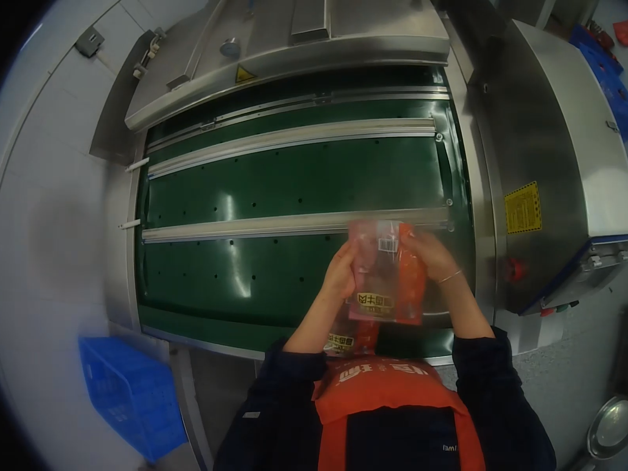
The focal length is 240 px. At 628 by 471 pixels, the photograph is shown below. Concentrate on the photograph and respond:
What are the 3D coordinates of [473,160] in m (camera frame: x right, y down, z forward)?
(0.427, -0.210, 0.533)

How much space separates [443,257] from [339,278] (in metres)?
0.192

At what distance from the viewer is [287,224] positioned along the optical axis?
2.149 feet

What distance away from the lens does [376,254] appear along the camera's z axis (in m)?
0.438

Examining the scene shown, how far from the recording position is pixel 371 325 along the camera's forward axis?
1.885ft

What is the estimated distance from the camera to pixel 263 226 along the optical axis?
0.673 meters

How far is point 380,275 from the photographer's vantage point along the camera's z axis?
1.448ft

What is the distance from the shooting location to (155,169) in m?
0.835

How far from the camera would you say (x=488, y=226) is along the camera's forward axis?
0.527 meters

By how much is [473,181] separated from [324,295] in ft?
1.600

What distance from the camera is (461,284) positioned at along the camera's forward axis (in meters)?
0.359

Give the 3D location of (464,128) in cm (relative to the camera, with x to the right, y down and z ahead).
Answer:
(41.5, -30.6, 53.7)

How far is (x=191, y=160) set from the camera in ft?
2.596

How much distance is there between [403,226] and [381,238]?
0.168 ft

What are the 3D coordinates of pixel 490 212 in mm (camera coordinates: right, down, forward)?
(474, -64, 527)
